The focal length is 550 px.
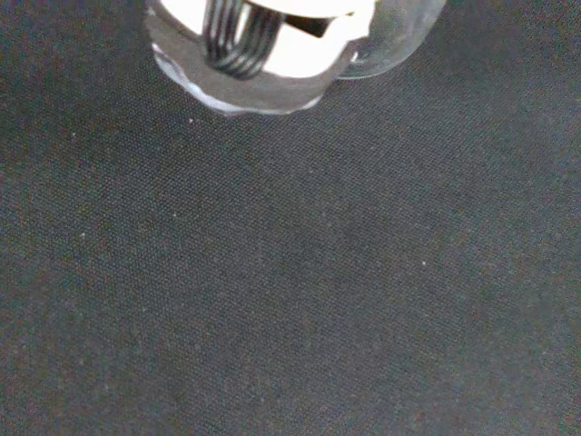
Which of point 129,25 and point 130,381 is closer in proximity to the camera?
point 130,381

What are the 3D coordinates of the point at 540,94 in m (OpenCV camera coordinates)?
(0.069, -0.035, 0.155)

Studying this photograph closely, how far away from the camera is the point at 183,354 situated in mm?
126

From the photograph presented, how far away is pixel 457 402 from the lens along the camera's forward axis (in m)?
0.129

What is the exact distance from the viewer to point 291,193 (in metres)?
0.140

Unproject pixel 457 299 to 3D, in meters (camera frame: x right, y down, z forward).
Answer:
(0.040, 0.020, 0.136)

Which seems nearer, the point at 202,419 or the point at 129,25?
the point at 202,419

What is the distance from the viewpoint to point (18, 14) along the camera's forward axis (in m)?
0.146

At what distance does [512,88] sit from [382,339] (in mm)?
79

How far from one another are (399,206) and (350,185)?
14 millimetres

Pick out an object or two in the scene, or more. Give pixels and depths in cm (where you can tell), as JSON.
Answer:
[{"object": "beaker", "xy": [398, 35]}, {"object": "cloth", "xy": [290, 272], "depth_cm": 13.4}]

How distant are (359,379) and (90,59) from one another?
0.105 meters

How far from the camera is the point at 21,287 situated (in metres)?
0.126

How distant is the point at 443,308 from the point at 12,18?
133 millimetres

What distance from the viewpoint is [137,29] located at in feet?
0.486

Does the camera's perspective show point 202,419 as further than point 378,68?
No

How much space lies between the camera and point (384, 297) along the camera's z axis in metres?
0.134

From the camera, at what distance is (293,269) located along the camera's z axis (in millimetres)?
134
